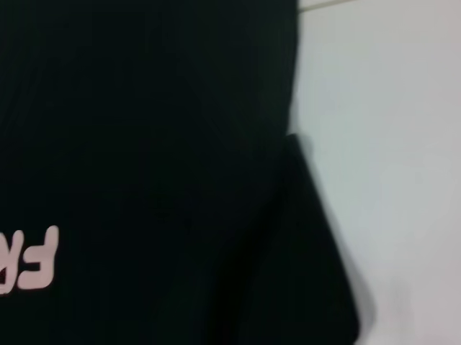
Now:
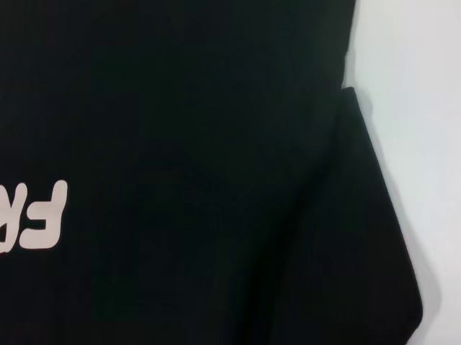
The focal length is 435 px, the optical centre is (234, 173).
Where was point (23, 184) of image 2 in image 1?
[20, 231]
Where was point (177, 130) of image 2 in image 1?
[153, 175]
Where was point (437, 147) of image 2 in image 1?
[368, 182]
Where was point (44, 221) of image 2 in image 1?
[39, 263]
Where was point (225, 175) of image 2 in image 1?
[195, 213]
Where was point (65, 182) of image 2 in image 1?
[56, 227]
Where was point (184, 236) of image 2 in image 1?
[162, 270]
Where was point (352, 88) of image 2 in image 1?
[296, 135]
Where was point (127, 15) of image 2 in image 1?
[107, 73]
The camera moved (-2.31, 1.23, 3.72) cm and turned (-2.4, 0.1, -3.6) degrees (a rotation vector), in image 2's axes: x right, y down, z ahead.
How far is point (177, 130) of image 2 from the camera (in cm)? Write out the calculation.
Same point in image 1: (153, 175)
Lens distortion: small
Corrected for the turn = (153, 175) rotated by (2.4, -0.1, 3.6) degrees = (153, 152)
Shift in x = 153 - 177 = -24 px
Pixels from centre = 153 - 234 = -81 px
Depth = (focal length * move right - pixels from centre * move ahead) / shift = (435 * (-2.31) - (-81) * 3.72) / (-24) = (-1004.85 - (-301.32)) / (-24) = -703.53 / (-24) = 29.3 cm
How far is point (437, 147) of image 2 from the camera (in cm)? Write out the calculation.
Same point in image 1: (368, 182)
Lens distortion: small
Corrected for the turn = (368, 182) rotated by (2.4, -0.1, 3.6) degrees = (367, 172)
Shift in x = 367 - 437 = -70 px
Pixels from centre = 367 - 234 = 133 px
Depth = (focal length * move right - pixels from centre * move ahead) / shift = (435 * (-2.31) - 133 * 3.72) / (-70) = (-1004.85 - 494.76) / (-70) = -1499.61 / (-70) = 21.4 cm
